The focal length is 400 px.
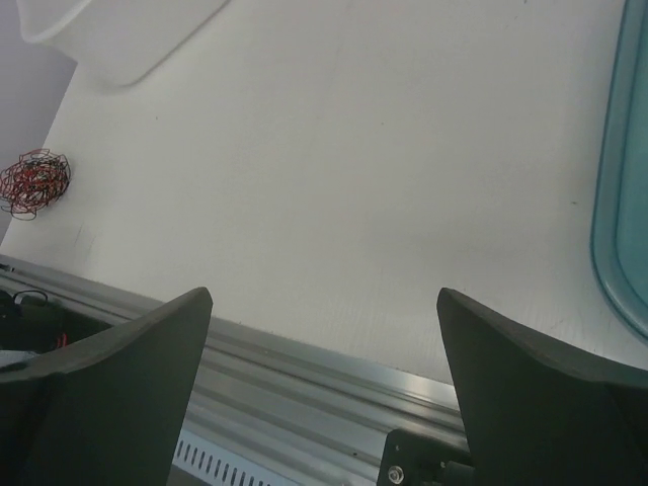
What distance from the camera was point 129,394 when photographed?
0.276ft

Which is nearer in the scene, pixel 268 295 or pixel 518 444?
pixel 518 444

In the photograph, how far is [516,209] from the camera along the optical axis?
0.381 meters

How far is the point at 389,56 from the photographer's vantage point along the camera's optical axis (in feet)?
1.565

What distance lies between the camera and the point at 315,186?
18.74 inches

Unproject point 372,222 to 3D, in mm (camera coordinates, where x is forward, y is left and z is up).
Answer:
(435, -52, 27)

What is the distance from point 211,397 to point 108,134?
19.58 inches

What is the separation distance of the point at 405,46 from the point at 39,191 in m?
0.648

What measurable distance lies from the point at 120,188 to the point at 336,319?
0.426m

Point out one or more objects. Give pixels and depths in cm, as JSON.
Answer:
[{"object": "ball", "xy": [32, 182], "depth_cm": 68.1}]

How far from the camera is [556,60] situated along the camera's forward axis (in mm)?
392

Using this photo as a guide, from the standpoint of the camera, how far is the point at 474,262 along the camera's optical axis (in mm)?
382

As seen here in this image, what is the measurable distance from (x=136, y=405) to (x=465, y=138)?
16.14 inches

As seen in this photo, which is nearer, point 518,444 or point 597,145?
point 518,444

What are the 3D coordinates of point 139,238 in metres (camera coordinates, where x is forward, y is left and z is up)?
(0.570, 0.273, 0.012)

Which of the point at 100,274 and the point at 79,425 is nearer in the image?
the point at 79,425

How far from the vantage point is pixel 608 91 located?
367 millimetres

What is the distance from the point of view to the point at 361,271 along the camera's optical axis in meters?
0.423
